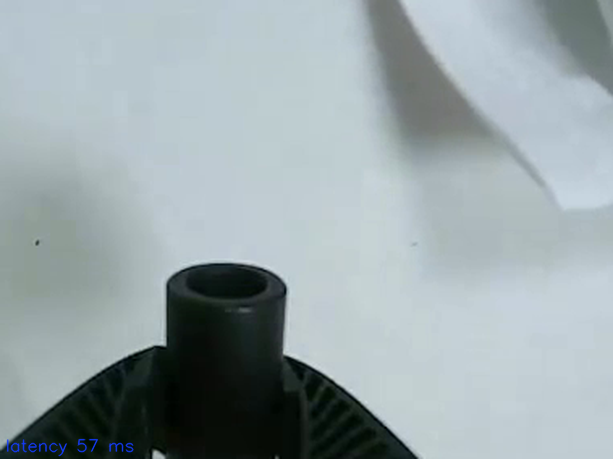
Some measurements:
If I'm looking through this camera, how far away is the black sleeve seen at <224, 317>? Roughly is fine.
12 cm

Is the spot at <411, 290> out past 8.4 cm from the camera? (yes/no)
yes

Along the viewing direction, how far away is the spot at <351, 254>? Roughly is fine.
17 cm

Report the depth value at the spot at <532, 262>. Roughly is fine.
17 cm

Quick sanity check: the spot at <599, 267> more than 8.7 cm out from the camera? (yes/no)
yes

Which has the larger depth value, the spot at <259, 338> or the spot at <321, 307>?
the spot at <321, 307>

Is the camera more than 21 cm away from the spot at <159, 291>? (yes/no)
no

